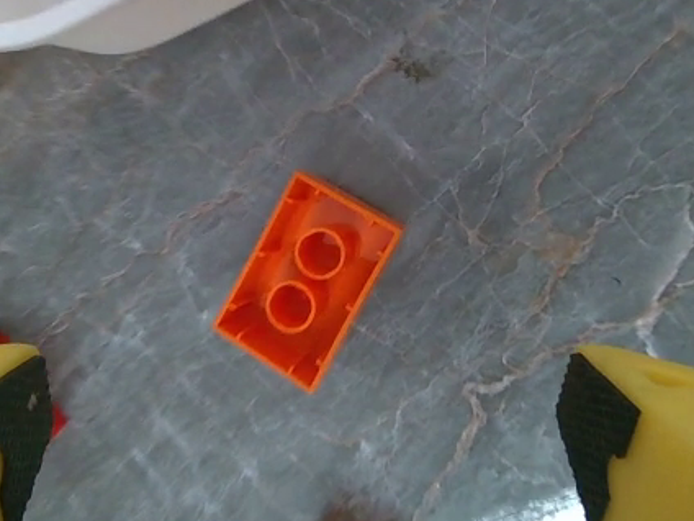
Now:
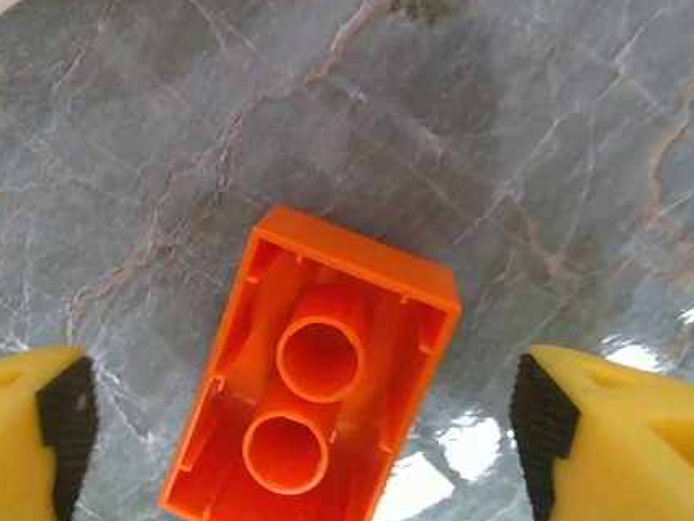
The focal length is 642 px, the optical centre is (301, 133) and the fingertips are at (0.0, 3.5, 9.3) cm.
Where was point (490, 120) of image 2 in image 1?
[444, 142]
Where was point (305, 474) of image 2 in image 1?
[300, 321]
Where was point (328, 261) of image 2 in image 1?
[334, 195]
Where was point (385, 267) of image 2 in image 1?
[366, 208]
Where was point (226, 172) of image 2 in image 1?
[282, 152]
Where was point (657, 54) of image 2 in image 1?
[546, 117]
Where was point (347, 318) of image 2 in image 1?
[339, 232]
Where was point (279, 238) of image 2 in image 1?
[307, 179]
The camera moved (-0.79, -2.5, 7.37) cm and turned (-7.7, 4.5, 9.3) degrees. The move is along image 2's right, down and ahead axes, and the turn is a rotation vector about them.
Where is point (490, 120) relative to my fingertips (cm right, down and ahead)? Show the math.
In image 1: (444, 142)
Lens distortion: small
Corrected for the turn = (444, 142) rotated by (7.7, -4.5, -9.3) degrees = (386, 37)
Shift in x = 386 - 490 = -104 px
Pixels from centre = 386 - 301 = 85 px
Depth = (focal length * move right - pixels from centre * move ahead) / shift = (642 * (-0.79) - 85 * 7.37) / (-104) = (-507.18 - 626.45) / (-104) = -1133.63 / (-104) = 10.9 cm
Right of the camera = (x - centre x) * depth / focal length = (490 - 301) * 10.9 / 642 = 3.2 cm
Down from the camera = (y - centre y) * depth / focal length = (120 - 133) * 10.9 / 642 = -0.2 cm
From the fingertips = (right, down, depth) - fingertips = (3.2, -0.2, 10.9) - (0.0, 3.5, 9.3) = (3.2, -3.7, 1.6) cm
Would the fingertips close on that exact spot? no
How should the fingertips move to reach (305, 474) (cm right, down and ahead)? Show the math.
In image 1: (300, 321)
Lens distortion: small
Corrected for the turn = (300, 321) rotated by (7.7, -4.5, -9.3) degrees = (273, 233)
Shift in y = 233 - 474 = -241 px
Pixels from centre = 233 - 133 = 100 px
Depth = (focal length * move down - pixels from centre * move ahead) / shift = (642 * (-2.5) - 100 * 7.37) / (-241) = (-1605 - 737) / (-241) = -2342 / (-241) = 9.7 cm
Right of the camera = (x - centre x) * depth / focal length = (305 - 301) * 9.7 / 642 = 0.1 cm
Down from the camera = (y - centre y) * depth / focal length = (474 - 133) * 9.7 / 642 = 5.2 cm
From the fingertips = (right, down, depth) - fingertips = (0.1, 5.2, 9.7) - (0.0, 3.5, 9.3) = (0.1, 1.7, 0.4) cm
Would the fingertips close on that exact spot? maybe
